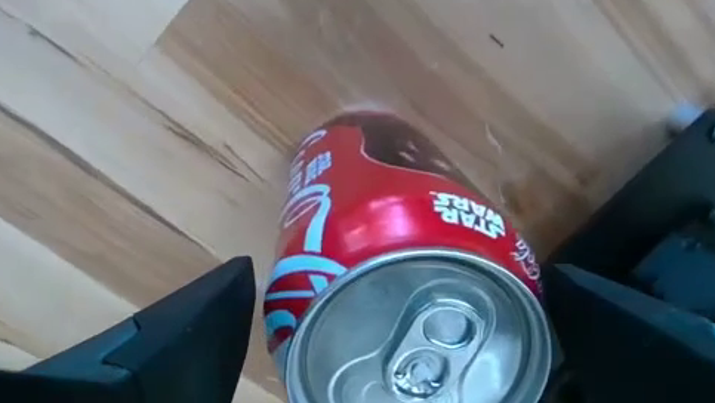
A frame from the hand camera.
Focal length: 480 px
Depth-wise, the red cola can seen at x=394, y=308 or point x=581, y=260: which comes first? red cola can seen at x=394, y=308
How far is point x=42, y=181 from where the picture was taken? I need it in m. 0.200
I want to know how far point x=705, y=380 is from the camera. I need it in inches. 2.5
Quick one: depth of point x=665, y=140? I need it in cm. 21.1
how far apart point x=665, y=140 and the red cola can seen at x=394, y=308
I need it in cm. 17.8
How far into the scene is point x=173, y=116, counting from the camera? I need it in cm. 19.4
